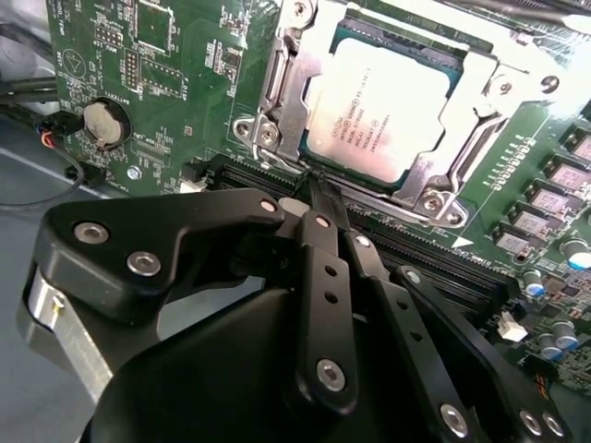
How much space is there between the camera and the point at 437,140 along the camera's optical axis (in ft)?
0.421

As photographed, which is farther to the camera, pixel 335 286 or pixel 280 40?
pixel 280 40

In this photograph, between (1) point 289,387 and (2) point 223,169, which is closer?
(1) point 289,387

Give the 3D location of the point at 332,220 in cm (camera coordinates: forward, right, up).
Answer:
(12.8, 1.3, -0.1)

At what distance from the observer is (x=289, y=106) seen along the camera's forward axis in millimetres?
137

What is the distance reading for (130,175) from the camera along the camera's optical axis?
188mm

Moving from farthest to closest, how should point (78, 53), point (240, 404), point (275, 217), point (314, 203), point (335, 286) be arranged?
point (78, 53), point (314, 203), point (275, 217), point (335, 286), point (240, 404)

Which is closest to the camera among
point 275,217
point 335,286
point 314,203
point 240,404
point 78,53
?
point 240,404

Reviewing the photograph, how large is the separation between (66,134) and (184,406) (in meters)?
0.165

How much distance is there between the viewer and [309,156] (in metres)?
0.148

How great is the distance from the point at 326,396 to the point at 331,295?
29 mm

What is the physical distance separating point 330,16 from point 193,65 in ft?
0.199

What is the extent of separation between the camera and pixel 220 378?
0.207 ft

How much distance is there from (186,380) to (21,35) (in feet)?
0.683

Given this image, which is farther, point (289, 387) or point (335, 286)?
point (335, 286)

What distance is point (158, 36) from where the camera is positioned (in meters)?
0.146

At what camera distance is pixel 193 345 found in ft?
0.218

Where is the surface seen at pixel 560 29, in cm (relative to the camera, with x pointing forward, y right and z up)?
(10.5, 7.7, 5.5)

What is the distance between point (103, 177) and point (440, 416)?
0.194m

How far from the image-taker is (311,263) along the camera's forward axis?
95 millimetres

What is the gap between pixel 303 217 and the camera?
4.76 inches

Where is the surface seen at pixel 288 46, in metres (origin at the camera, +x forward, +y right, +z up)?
(0.128, -0.002, 0.060)
